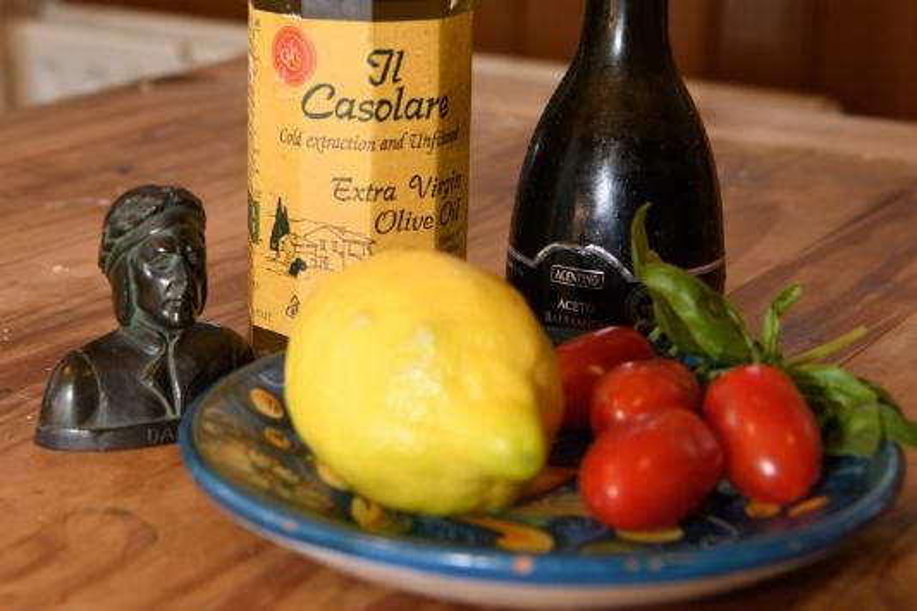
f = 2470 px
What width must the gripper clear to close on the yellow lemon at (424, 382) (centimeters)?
7 centimeters

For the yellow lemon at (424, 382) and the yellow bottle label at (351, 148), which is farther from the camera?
the yellow bottle label

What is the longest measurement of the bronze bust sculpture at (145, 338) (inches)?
3 inches

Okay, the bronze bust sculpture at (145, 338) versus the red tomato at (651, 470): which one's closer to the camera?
the red tomato

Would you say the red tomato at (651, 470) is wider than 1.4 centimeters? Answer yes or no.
yes

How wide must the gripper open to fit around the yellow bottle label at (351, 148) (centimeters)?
8 centimeters

